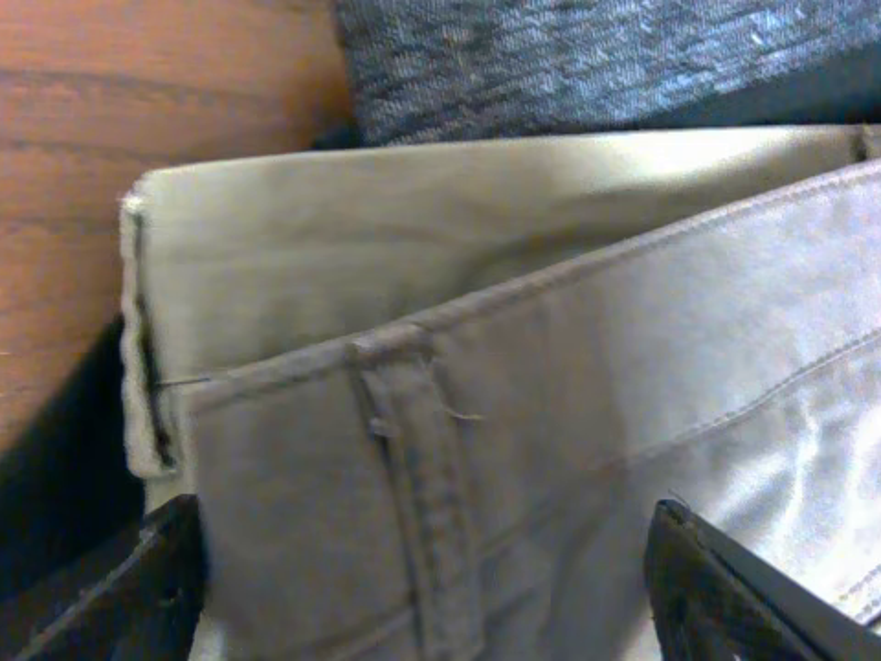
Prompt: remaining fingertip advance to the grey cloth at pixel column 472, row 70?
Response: 0.049m

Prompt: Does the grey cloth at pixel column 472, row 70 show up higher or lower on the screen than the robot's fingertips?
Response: higher

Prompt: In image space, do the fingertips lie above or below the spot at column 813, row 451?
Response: below

